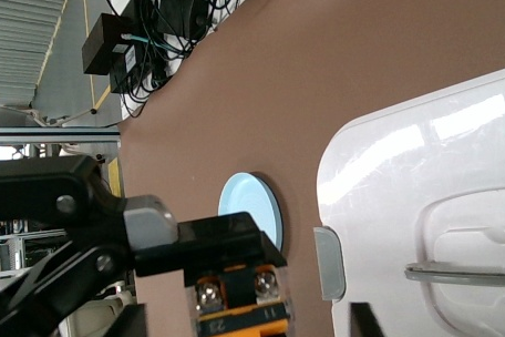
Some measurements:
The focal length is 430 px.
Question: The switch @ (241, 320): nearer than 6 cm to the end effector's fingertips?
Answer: Yep.

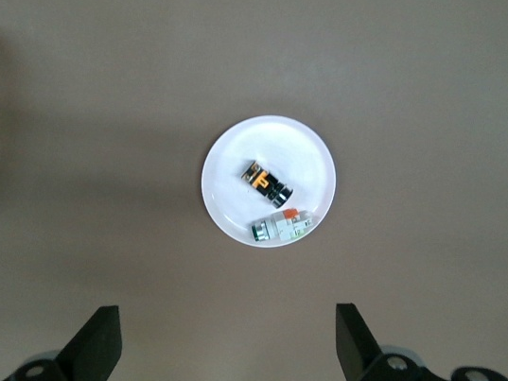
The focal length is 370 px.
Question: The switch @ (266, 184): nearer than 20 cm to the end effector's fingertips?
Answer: Nope.

